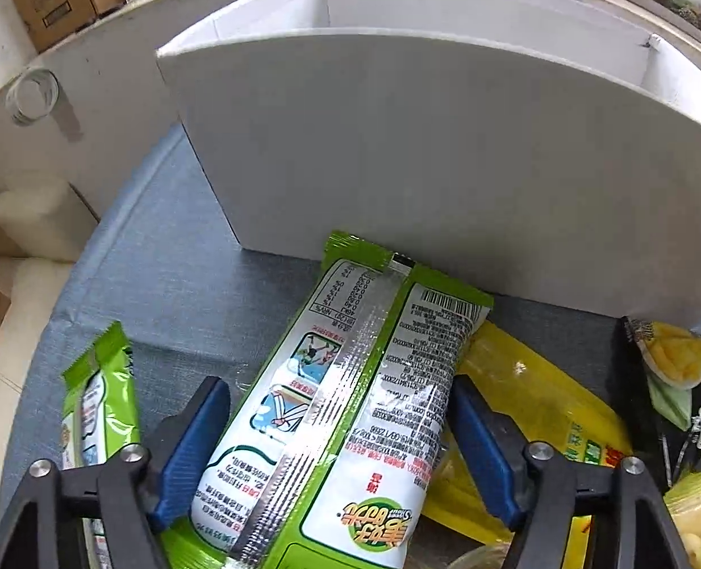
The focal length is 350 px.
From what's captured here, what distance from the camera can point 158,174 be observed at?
245mm

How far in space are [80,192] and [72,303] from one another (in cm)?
52.8

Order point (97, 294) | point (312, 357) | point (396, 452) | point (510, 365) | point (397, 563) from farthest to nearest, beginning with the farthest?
point (97, 294)
point (510, 365)
point (312, 357)
point (396, 452)
point (397, 563)

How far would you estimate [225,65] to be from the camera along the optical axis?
0.309 ft

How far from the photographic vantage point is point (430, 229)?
140mm

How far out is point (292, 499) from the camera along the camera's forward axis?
82mm

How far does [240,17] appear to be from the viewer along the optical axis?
5.26 inches

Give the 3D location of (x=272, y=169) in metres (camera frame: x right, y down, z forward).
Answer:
(-0.031, -0.047, 0.133)

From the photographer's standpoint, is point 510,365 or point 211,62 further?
point 510,365

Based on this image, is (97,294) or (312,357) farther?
(97,294)

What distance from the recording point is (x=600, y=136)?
0.261 ft

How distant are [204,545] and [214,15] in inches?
8.14

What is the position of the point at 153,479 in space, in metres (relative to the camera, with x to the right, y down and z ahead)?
(-0.045, 0.045, 0.061)

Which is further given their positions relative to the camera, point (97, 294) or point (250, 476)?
point (97, 294)

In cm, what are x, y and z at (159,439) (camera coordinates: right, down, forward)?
(-4.9, 4.0, 7.4)

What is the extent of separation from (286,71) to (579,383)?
0.179m

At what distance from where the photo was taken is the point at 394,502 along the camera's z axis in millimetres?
83

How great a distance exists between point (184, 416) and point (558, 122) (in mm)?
138

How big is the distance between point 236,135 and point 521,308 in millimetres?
153

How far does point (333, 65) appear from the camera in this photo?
8.9cm

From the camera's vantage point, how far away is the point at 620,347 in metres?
0.143

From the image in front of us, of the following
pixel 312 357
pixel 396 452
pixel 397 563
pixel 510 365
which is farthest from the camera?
pixel 510 365

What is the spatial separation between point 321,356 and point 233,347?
67 mm
